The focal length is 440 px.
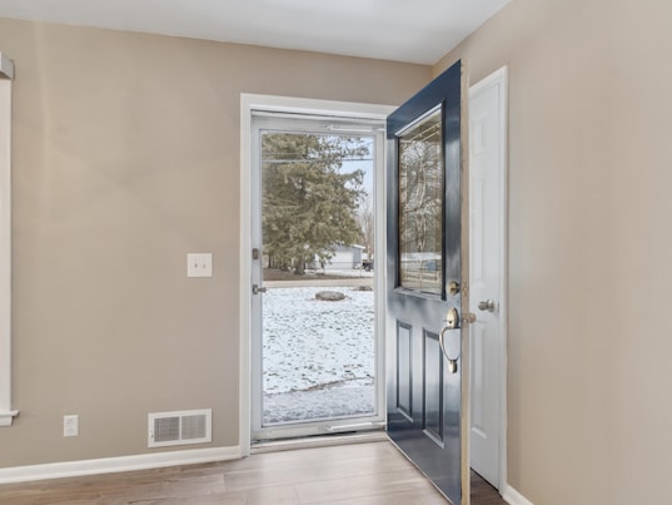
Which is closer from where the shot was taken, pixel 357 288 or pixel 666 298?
pixel 666 298

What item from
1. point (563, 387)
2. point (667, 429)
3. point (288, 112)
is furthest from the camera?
point (288, 112)

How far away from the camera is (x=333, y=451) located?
2.73 m

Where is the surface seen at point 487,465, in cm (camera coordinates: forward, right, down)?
(239, 82, 115)

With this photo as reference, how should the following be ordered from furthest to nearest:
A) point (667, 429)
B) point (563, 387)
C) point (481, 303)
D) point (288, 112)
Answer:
point (288, 112)
point (481, 303)
point (563, 387)
point (667, 429)

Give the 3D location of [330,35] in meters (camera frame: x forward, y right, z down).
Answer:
(2.58, -0.03, -1.28)

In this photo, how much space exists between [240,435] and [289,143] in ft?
6.26

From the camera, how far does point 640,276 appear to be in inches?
61.7

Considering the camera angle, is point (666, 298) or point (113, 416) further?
point (113, 416)

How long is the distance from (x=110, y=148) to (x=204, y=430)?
1.75 meters

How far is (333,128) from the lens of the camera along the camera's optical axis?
301 cm

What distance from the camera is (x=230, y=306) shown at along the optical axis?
2.66m

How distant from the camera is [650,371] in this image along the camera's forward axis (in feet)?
5.01

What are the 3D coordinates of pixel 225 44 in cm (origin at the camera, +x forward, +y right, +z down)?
(264, -67, -127)

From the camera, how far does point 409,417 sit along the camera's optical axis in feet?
8.53

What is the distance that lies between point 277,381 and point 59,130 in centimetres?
204

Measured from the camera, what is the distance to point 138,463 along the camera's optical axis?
2.49 metres

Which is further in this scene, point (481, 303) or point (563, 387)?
point (481, 303)

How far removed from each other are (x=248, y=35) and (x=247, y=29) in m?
0.08

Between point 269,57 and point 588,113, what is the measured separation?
1.83 metres

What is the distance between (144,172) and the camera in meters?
2.52

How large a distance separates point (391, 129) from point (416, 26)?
1.96 ft

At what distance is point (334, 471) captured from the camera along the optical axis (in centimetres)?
249
